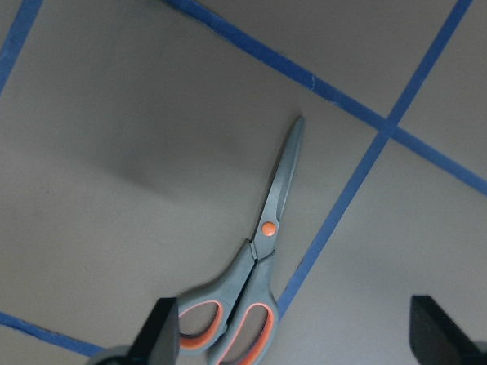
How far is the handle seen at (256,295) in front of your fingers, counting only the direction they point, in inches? 4.5 inches
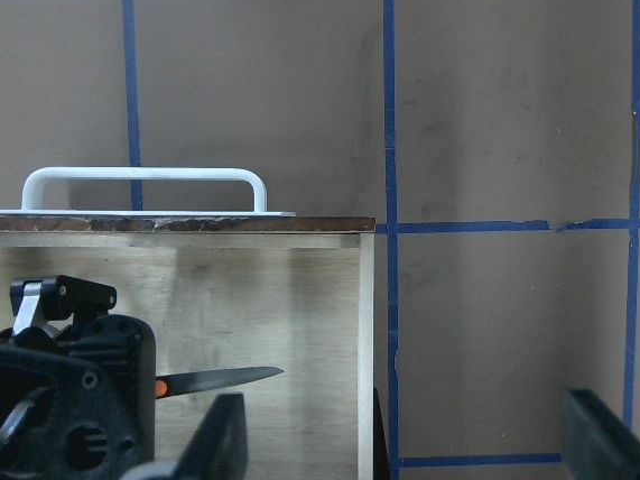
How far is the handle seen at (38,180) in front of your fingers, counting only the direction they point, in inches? 8.1 inches
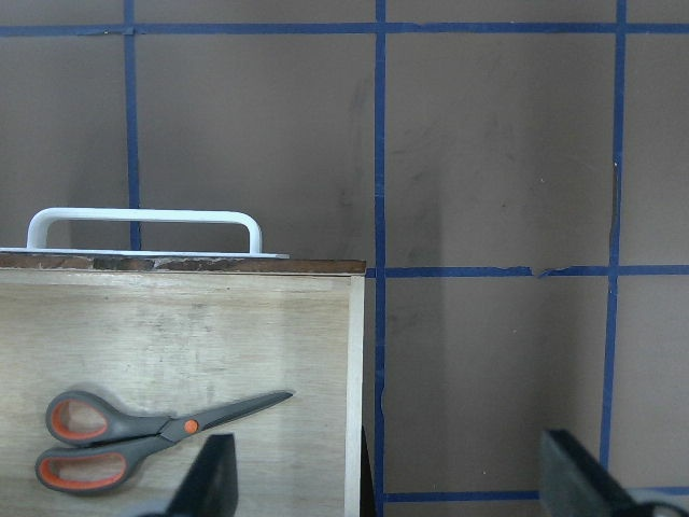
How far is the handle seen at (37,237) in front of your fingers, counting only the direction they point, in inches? 8.1 inches
